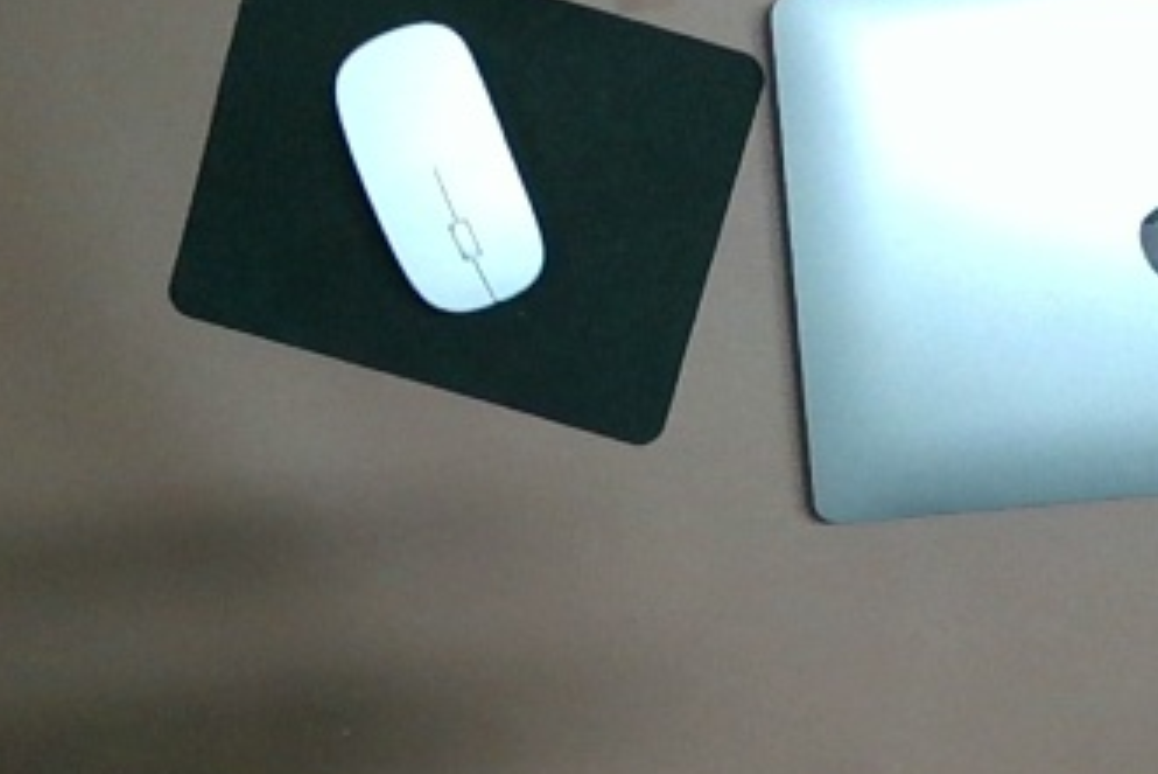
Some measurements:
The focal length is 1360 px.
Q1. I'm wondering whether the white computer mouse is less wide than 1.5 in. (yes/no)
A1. no

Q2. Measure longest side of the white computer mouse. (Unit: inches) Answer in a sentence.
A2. The longest side of the white computer mouse is approximately 4.3 in.

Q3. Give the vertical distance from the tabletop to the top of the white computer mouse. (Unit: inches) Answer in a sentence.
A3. The top of the white computer mouse is 0.9 in above the tabletop.

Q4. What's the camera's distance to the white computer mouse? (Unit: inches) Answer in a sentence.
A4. The estimated depth of the white computer mouse from the camera is 20.2 in.

